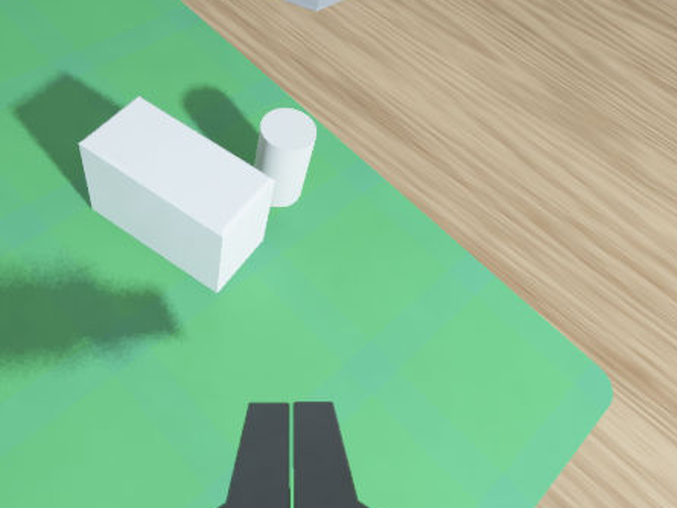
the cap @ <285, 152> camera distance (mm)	194
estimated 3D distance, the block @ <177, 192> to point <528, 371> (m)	0.128
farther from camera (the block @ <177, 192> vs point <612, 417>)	point <612, 417>
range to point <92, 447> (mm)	163
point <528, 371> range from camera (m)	0.206
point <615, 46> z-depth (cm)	31.8
